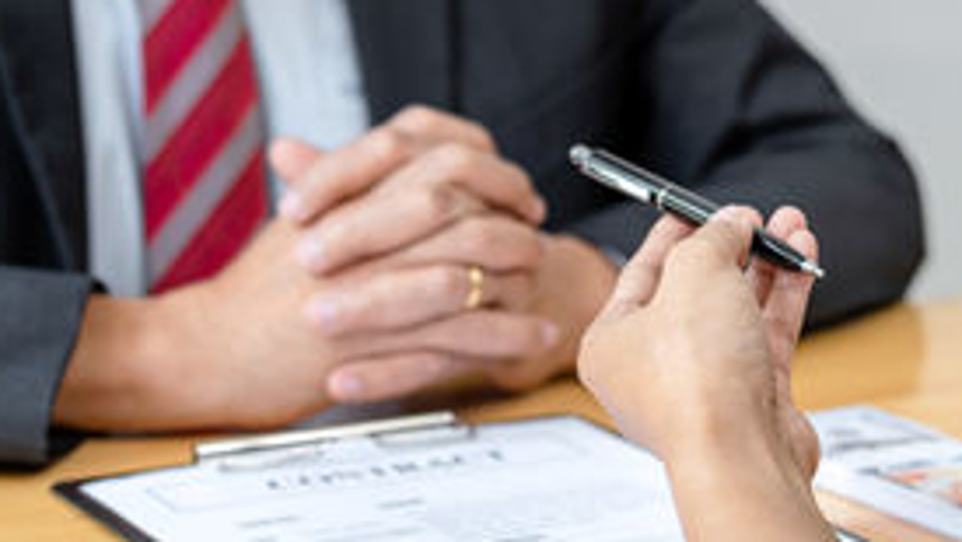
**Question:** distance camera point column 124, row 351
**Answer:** 115.2 centimeters.

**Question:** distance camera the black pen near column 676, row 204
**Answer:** 98.2 centimeters.

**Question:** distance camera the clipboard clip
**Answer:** 111.1 centimeters.

